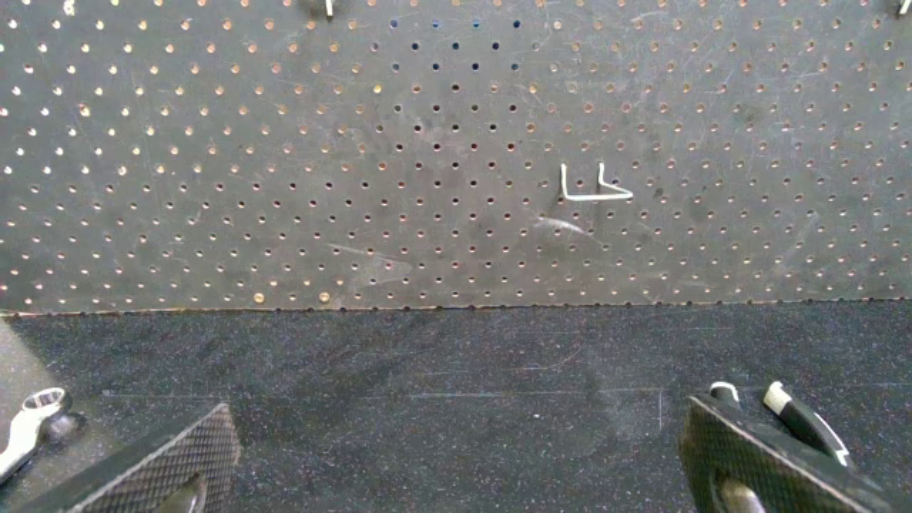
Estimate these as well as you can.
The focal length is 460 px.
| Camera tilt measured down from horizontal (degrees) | 32° |
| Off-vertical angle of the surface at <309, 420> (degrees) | 90° |
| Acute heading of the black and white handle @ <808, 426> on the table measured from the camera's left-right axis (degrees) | 77° |
